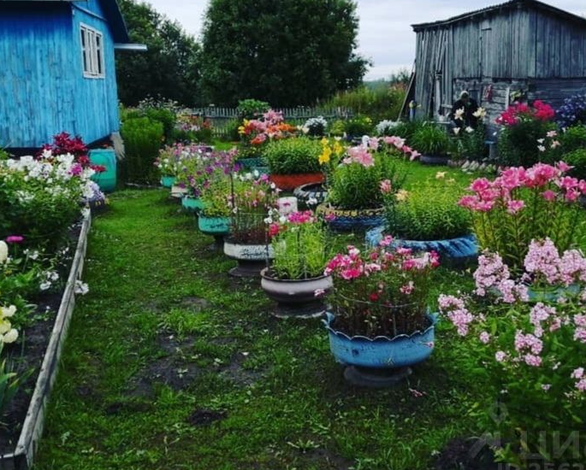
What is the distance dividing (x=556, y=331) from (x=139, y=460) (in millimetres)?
2250

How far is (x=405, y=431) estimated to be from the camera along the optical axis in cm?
384

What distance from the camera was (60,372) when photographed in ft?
15.4

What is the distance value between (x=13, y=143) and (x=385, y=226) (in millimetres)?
7976

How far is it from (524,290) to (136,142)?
39.8 feet

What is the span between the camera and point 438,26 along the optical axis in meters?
20.6

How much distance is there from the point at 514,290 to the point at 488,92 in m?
14.7

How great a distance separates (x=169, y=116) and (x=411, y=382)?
1534 cm

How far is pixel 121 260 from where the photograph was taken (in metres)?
7.89

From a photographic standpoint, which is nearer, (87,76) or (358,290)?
(358,290)

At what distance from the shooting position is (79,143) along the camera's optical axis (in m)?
11.4

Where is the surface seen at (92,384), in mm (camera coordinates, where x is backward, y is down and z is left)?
(-4611, 1013, 1365)

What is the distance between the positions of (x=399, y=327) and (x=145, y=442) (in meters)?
1.73

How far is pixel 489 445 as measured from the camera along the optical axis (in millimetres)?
3348

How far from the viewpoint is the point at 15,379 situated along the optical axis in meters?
3.91

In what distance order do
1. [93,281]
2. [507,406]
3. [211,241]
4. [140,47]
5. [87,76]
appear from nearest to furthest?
[507,406] < [93,281] < [211,241] < [87,76] < [140,47]

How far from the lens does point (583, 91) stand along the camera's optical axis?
15465 millimetres

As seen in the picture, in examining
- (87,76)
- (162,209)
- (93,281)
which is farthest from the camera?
(87,76)

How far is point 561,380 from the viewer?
2672 millimetres

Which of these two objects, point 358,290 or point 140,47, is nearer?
point 358,290

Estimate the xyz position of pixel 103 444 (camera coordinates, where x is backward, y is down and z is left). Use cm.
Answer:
(-383, 118, 107)

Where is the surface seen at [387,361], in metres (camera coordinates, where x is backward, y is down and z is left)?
(-4.29, 0.80, -0.60)

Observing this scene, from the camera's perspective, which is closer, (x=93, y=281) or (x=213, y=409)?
(x=213, y=409)
